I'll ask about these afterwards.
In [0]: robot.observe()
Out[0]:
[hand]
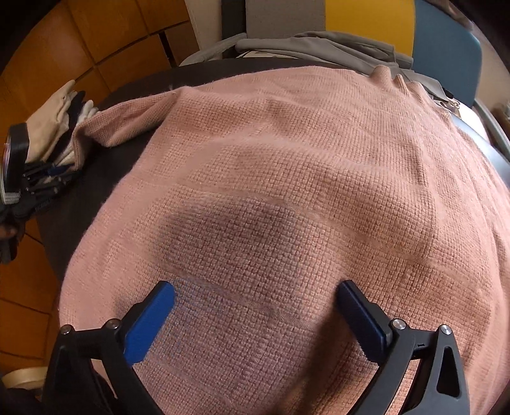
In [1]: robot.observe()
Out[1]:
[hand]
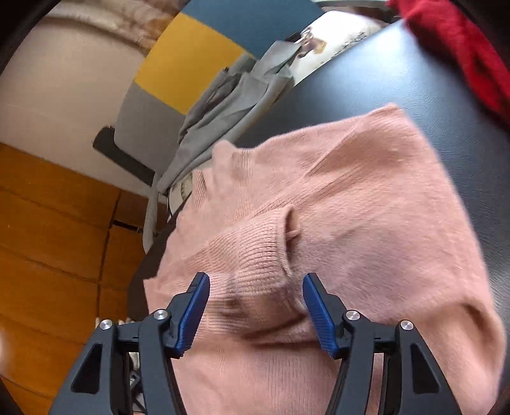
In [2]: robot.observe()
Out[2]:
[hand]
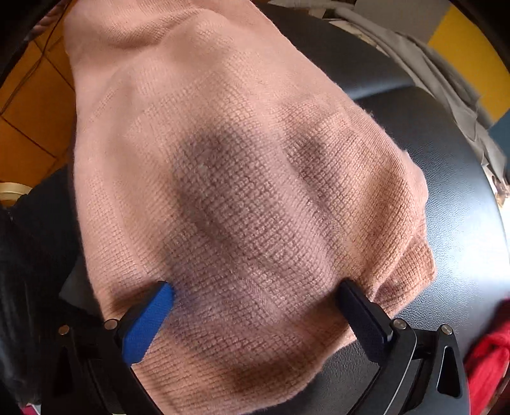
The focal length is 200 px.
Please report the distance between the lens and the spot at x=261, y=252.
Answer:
approximately 9.3 centimeters
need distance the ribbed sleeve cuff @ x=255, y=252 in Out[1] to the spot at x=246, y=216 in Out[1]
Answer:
approximately 7.7 centimeters
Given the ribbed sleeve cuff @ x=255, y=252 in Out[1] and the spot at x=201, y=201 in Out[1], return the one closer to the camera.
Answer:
the ribbed sleeve cuff @ x=255, y=252 in Out[1]
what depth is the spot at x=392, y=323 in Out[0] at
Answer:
approximately 6.4 centimeters
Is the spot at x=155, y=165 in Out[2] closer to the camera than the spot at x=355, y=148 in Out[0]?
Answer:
yes
